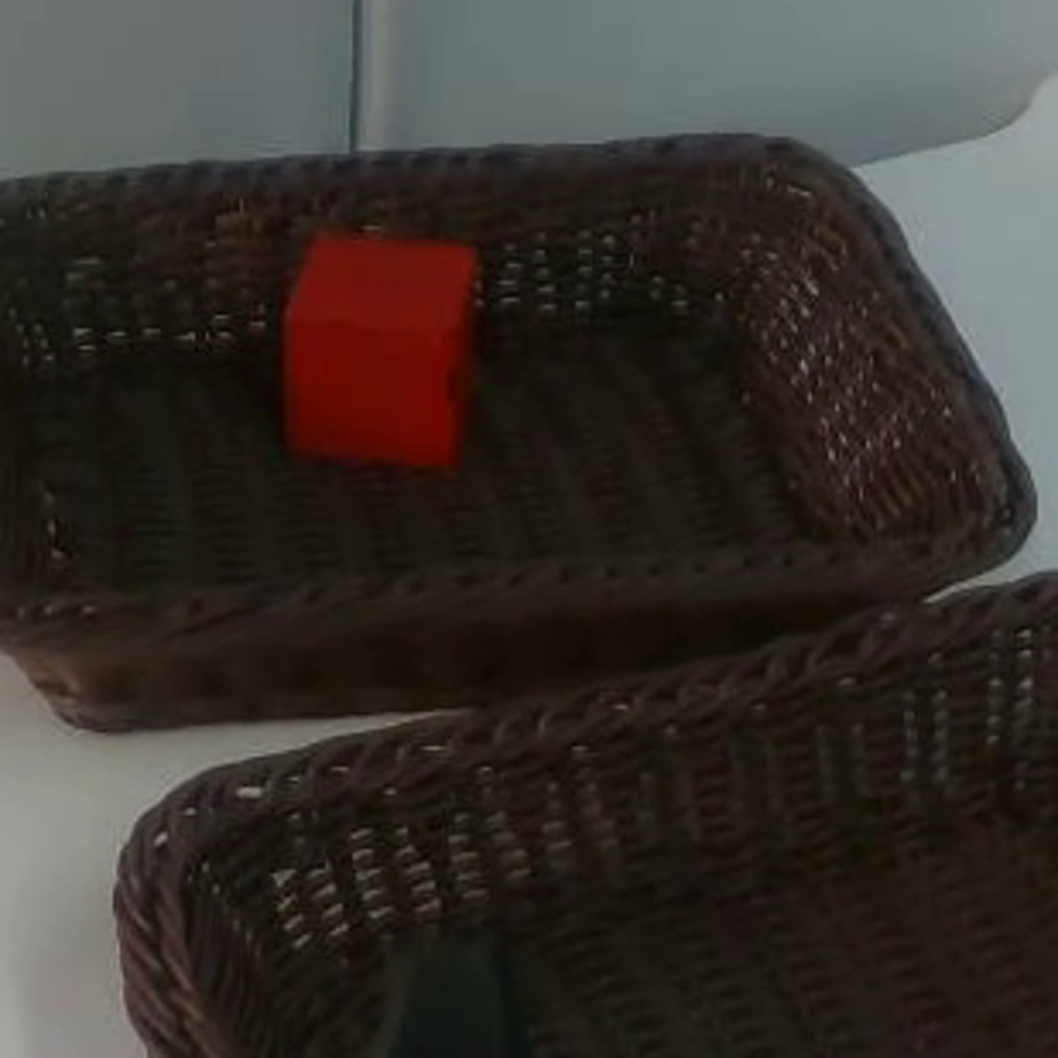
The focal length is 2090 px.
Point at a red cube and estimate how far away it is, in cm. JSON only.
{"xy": [378, 320], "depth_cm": 59.0}
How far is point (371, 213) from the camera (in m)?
0.642
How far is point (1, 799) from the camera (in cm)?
55.3
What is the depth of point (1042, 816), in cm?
53.7
